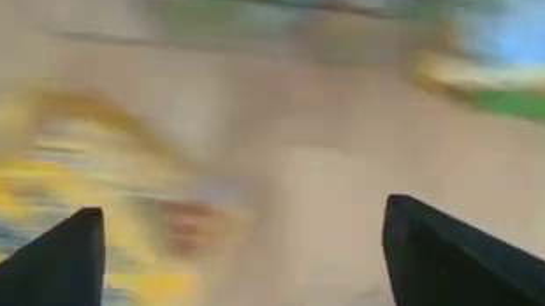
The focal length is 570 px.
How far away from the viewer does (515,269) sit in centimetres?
8.3

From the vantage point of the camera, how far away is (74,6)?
12.27 inches

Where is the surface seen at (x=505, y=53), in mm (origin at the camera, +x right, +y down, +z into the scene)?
(131, -57, 351)

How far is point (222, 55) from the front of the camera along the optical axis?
33.5 centimetres

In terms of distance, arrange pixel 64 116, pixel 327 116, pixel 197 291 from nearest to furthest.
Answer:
pixel 64 116 < pixel 197 291 < pixel 327 116

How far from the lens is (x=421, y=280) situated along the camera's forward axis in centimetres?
9.8

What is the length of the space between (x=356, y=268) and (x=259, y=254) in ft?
0.187

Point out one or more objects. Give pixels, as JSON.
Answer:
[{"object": "crumpled yellow packet", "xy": [55, 213]}]

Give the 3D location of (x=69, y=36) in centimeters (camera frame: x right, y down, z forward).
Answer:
(-11.4, -6.6, 30.7)

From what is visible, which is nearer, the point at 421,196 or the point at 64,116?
the point at 64,116

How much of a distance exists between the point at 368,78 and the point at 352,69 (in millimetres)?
11

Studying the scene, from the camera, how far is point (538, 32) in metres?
0.344

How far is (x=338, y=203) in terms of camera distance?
339 mm

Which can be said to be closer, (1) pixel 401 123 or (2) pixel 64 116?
(2) pixel 64 116

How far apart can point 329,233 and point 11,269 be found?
268 mm

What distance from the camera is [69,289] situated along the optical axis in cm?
7.9

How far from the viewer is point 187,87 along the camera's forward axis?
0.324 metres

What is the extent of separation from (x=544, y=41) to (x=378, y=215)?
0.134 m
